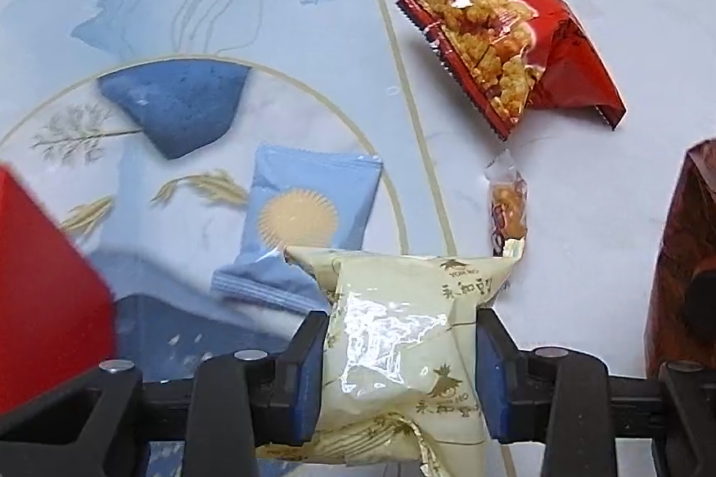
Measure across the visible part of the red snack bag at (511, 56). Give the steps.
Physical span ≈ 6.6 cm
Endpoints: (464, 93), (571, 11)
Apparent span = √((571 - 464)² + (93 - 11)²) = 135 px
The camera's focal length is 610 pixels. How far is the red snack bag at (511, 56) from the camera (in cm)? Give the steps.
Distance from the camera = focal length · physical span / apparent span = 610 · 6.6 / 135 = 29.8 cm
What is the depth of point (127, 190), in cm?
28.9
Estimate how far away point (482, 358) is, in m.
0.132
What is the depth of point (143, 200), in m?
0.287
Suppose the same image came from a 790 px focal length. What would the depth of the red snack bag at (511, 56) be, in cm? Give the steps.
Distance from the camera = focal length · physical span / apparent span = 790 · 6.6 / 135 = 38.6 cm
